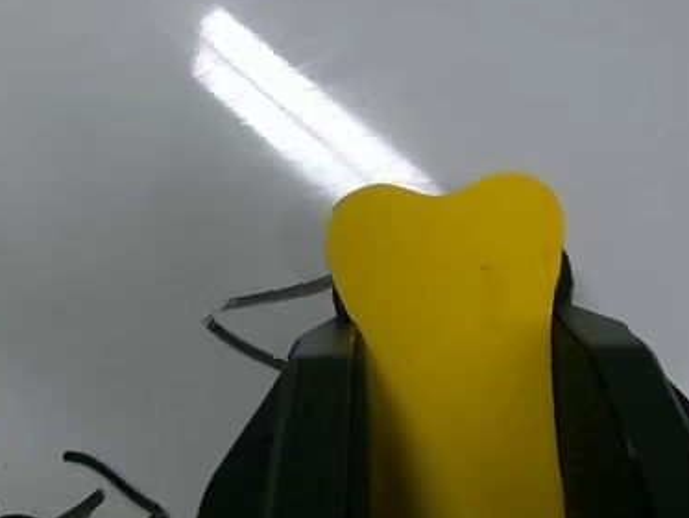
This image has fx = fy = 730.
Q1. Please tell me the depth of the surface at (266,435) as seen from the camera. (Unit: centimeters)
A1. about 7 centimeters

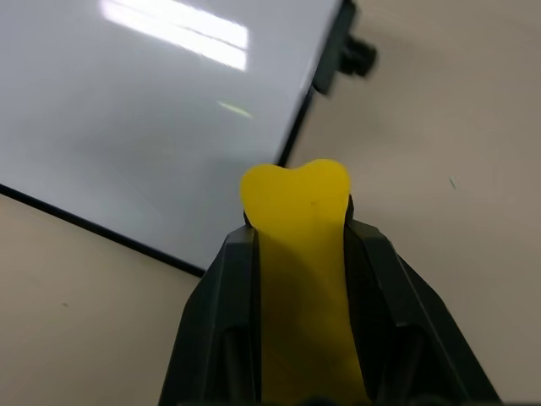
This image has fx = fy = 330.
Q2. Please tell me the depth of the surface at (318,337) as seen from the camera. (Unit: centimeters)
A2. about 8 centimeters

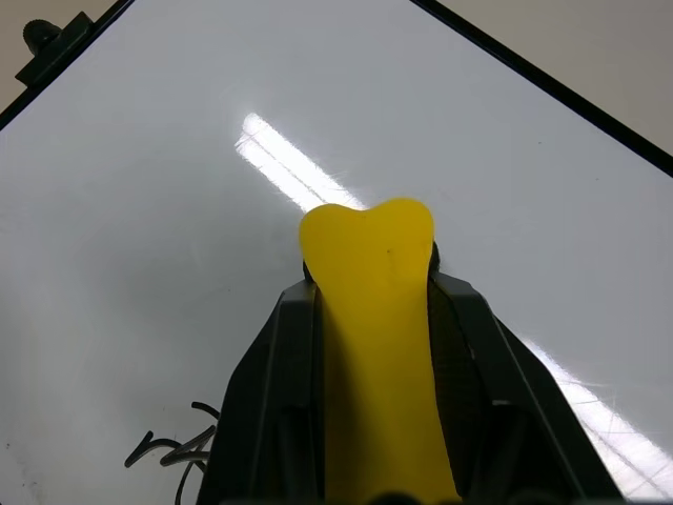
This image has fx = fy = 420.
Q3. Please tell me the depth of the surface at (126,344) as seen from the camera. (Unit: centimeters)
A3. about 12 centimeters

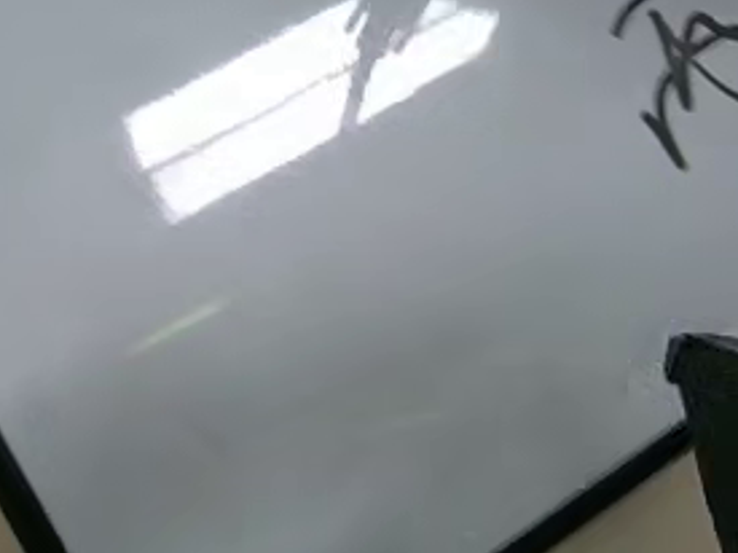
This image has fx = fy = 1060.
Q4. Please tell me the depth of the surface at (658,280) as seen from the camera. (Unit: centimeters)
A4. about 17 centimeters

